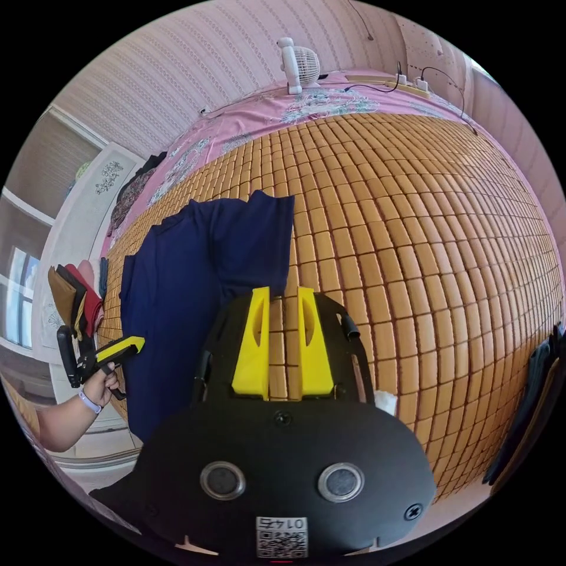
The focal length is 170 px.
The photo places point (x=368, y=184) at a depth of 22 centimeters.
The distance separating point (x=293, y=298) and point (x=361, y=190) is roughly 20 centimeters.
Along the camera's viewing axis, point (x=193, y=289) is 29 centimeters out.
